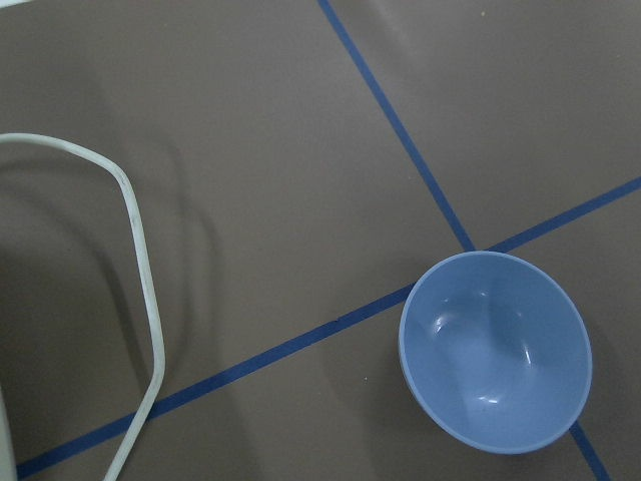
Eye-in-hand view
As far as I can tell, the surface at <573, 38> is 404 mm from the camera.
In this image, the depth of the surface at <384, 193> is roughly 346 mm.
Of the surface at <502, 63> and the surface at <11, 317>, nearest the camera position is the surface at <11, 317>.
Taking depth into account, the surface at <11, 317> and the surface at <384, 193> are 267 mm apart.
